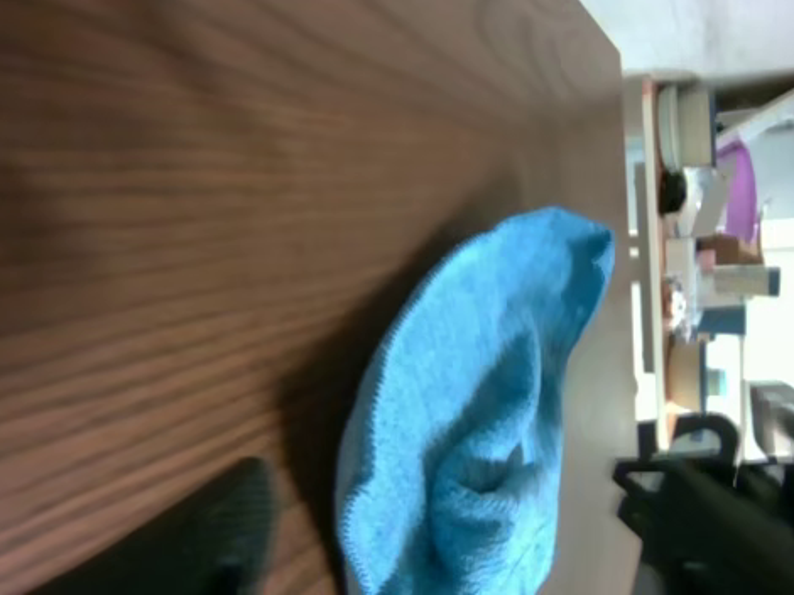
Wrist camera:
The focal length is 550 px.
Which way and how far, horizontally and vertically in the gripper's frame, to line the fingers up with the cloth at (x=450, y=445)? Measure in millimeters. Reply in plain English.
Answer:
To line the gripper up with the cloth at (x=450, y=445) in its own frame, it should move 3 millimeters left and 115 millimeters down.
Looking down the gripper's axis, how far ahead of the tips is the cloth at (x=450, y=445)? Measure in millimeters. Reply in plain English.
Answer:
Measured along the approach axis, the fingertips are short of the cloth at (x=450, y=445) by 139 millimeters.
